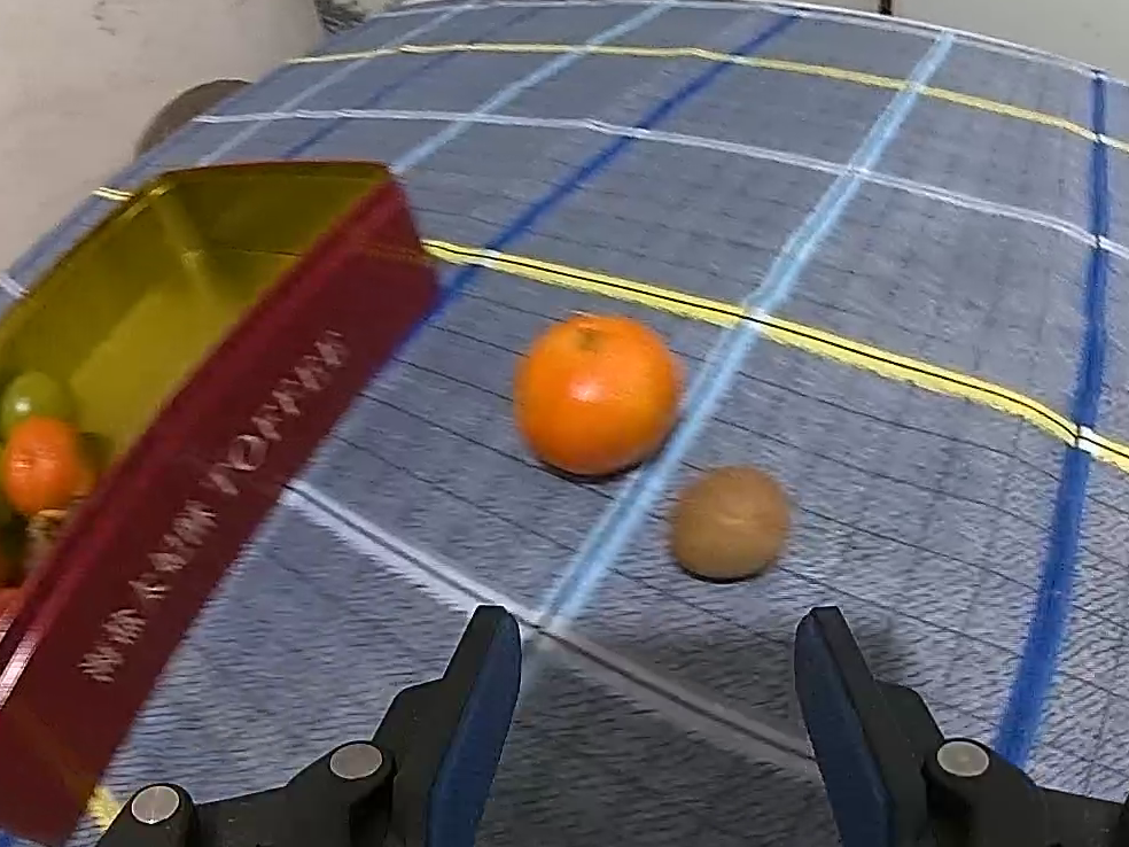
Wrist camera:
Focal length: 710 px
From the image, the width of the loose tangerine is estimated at four centimetres.
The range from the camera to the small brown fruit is fourteen centimetres.
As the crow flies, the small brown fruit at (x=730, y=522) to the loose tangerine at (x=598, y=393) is four centimetres.
